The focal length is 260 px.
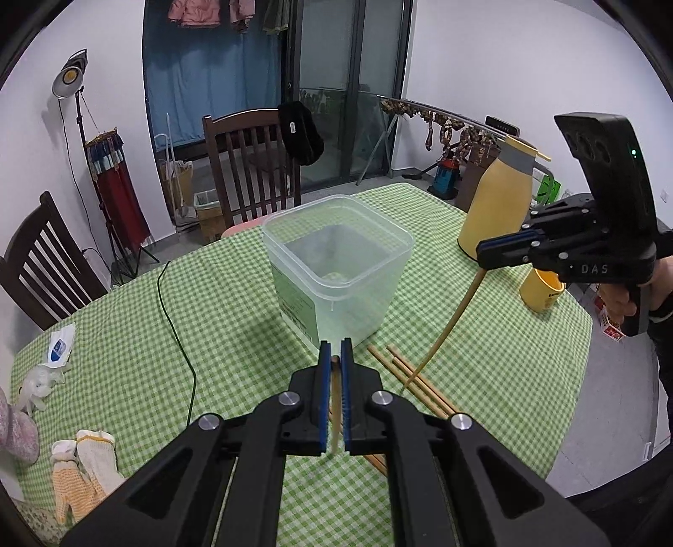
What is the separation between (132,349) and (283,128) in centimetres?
99.1

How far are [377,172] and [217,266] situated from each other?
268.7 cm

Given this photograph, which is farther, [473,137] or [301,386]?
[473,137]

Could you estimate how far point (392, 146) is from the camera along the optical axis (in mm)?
2576

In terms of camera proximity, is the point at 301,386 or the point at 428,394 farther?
the point at 428,394

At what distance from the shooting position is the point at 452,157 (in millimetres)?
2257

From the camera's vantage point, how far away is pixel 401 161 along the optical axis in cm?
277.1

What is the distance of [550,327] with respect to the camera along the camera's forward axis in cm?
43.6

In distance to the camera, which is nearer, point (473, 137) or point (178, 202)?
point (473, 137)

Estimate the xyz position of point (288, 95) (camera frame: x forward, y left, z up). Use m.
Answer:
(1.635, 0.360, 1.493)

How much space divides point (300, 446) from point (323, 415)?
1.4 centimetres

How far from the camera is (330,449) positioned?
0.923 feet

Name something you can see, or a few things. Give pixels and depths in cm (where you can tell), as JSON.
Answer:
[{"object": "yellow thermos jug", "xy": [496, 202], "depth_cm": 47.1}, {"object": "wooden chopstick", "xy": [335, 404]}, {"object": "clear plastic tub", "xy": [337, 269]}, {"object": "yellow cup", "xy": [541, 290], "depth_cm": 43.7}, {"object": "black cable", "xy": [177, 333]}]

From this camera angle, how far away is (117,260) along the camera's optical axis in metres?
1.321

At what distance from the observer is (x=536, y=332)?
42.6 cm

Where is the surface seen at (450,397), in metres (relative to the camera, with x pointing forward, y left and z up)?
(0.337, -0.178, -0.172)

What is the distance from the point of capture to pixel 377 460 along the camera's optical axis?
271 millimetres

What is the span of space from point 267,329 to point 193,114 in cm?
298.0
